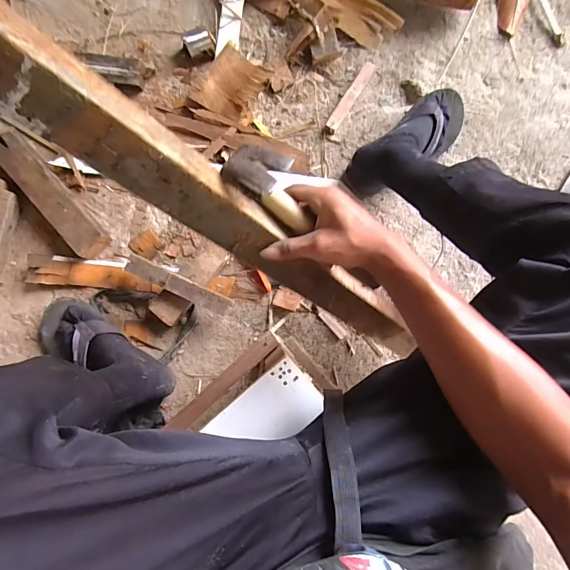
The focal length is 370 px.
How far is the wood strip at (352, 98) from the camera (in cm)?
77.2
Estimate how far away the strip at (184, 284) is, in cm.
68.7
